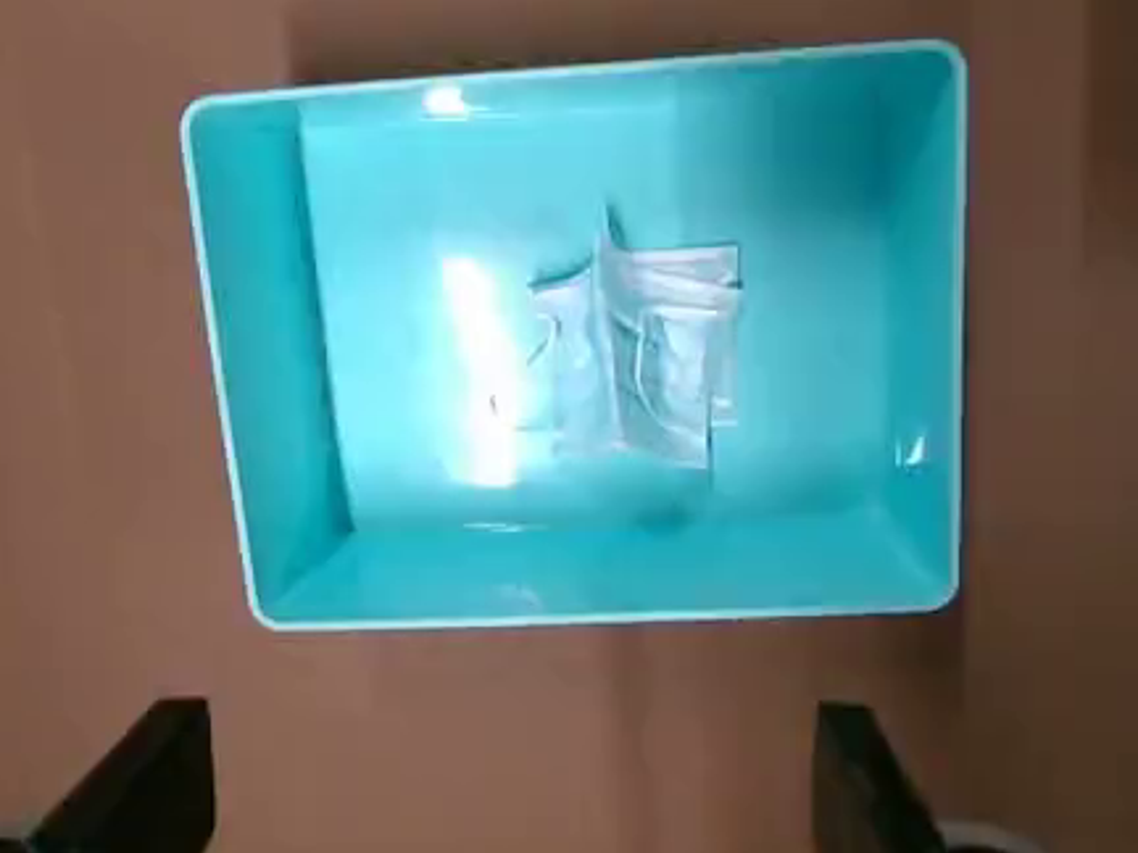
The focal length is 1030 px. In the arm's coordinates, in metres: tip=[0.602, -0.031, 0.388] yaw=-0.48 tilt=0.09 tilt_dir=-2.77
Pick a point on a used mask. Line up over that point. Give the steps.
Used mask: at (641, 359)
Where the gripper would land: (613, 343)
Offset right in the image ≈ 0.014 m
Offset up in the image ≈ -0.008 m
Image right, in the arm's axes = (cos(yaw), sin(yaw)) = (cos(-0.48), sin(-0.48)) = (0.887, -0.462)
Image up, in the arm's axes = (-sin(yaw), cos(yaw)) = (0.462, 0.887)
Move = offset right × image right + offset up × image up = 0.014 × (0.887, -0.462) + (-0.008) × (0.462, 0.887) = (0.009, -0.014) m
Goal = tip + move = (0.602, -0.031) + (0.009, -0.014) = (0.611, -0.045) m
Length of the move = √(0.009² + (-0.014)²) = 0.017 m
Lined up already (within 0.02 m)? 0.017 < 0.02, so yes
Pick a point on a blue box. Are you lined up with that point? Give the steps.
Blue box: at (264, 359)
Where the gripper would land: (613, 343)
Offset right in the image ≈ -0.164 m
Offset up in the image ≈ 0.000 m
Image right, in the arm's axes = (cos(yaw), sin(yaw)) = (cos(-0.48), sin(-0.48)) = (0.887, -0.462)
Image up, in the arm's axes = (-sin(yaw), cos(yaw)) = (0.462, 0.887)
Move = offset right × image right + offset up × image up = -0.164 × (0.887, -0.462) + 0.000 × (0.462, 0.887) = (-0.145, 0.076) m
Goal = tip + move = (0.602, -0.031) + (-0.145, 0.076) = (0.457, 0.045) m
Length of the move = √((-0.145)² + 0.076²) = 0.164 m
Lined up (within 0.02 m)? 0.164 ≥ 0.02, so no
